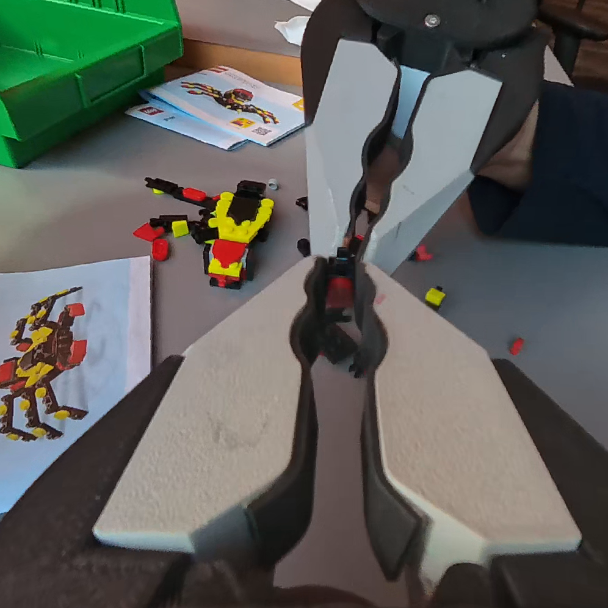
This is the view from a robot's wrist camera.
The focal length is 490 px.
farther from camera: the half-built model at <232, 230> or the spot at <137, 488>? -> The half-built model at <232, 230> is further away.
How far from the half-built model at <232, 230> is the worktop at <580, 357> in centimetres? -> The distance is about 19.6 cm.
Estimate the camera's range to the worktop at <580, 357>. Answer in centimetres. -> 24.3 cm, roughly.
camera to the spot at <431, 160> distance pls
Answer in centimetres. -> It's roughly 16.4 cm from the lens.
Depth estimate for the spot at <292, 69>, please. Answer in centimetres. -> That's 48.3 cm.
